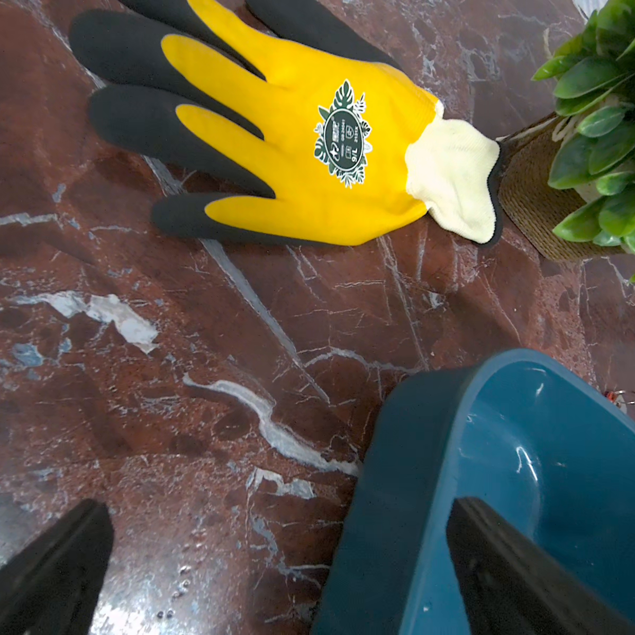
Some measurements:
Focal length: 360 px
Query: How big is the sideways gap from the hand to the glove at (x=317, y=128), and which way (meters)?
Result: right: 0.020
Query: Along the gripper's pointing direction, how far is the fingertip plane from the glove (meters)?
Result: 0.134
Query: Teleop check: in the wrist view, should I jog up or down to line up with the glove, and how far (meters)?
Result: up: 0.086
